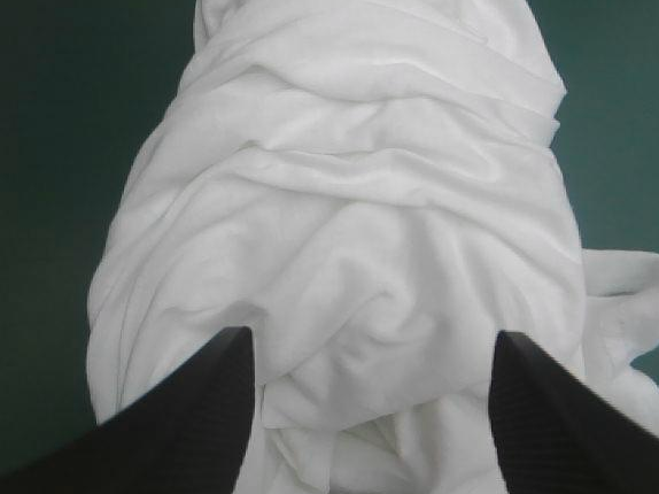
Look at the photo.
- Verify: TCP axis passes within 2 centimeters of the crumpled white T-shirt located at (x=367, y=201).
- yes
- if the hand moves 4 centimeters straight ahead, does it still fall short of the crumpled white T-shirt located at (x=367, y=201)
- yes
